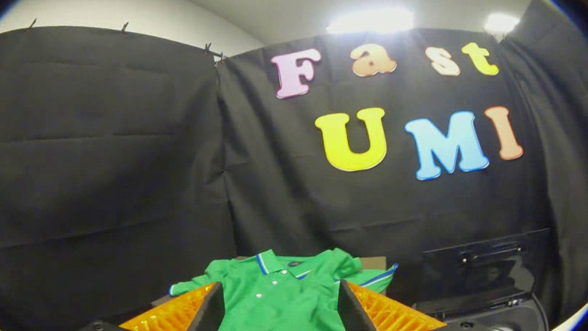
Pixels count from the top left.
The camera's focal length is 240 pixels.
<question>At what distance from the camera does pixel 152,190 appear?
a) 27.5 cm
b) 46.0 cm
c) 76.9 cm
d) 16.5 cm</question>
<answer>c) 76.9 cm</answer>
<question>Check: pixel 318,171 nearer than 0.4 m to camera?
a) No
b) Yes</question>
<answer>a) No</answer>
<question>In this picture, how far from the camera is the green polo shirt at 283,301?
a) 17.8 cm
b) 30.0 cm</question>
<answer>b) 30.0 cm</answer>
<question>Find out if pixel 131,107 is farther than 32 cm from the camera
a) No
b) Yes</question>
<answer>b) Yes</answer>
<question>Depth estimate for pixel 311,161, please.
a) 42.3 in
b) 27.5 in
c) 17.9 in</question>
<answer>a) 42.3 in</answer>
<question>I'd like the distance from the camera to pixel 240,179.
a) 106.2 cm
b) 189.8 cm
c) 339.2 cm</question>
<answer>a) 106.2 cm</answer>
